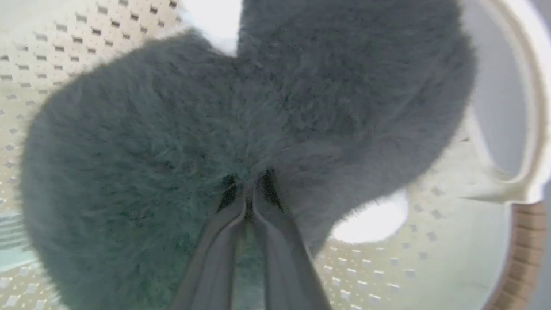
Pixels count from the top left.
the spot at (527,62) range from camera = 4 inches
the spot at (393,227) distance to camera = 8 inches
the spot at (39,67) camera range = 7 inches
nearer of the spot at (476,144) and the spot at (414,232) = The spot at (476,144)
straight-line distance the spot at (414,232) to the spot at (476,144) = 3 inches
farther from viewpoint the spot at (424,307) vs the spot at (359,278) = The spot at (359,278)
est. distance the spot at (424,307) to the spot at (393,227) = 2 inches
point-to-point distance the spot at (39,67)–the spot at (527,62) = 10 inches
